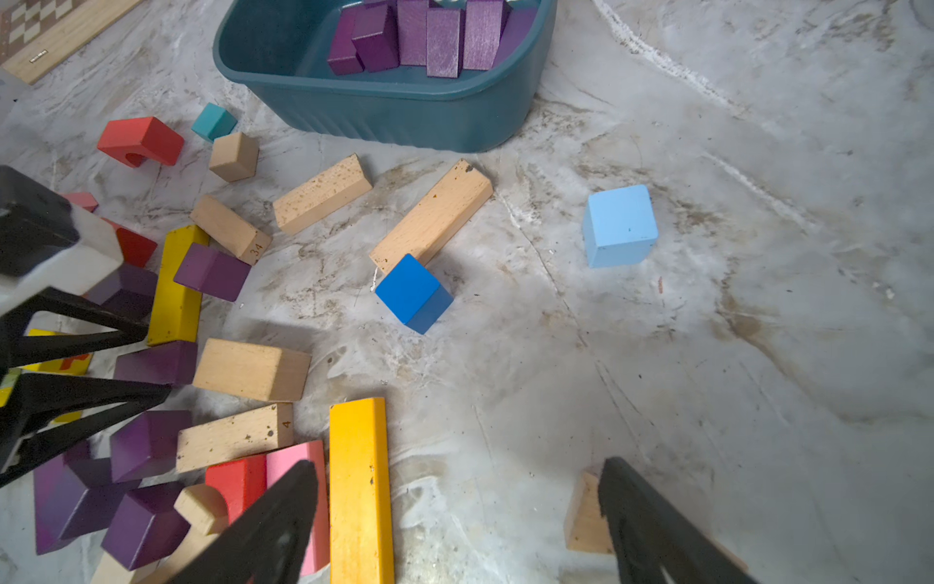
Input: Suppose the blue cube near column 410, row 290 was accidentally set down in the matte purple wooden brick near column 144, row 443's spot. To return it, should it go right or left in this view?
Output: Right.
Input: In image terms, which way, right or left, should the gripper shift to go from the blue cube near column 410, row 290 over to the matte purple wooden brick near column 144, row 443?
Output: Left.
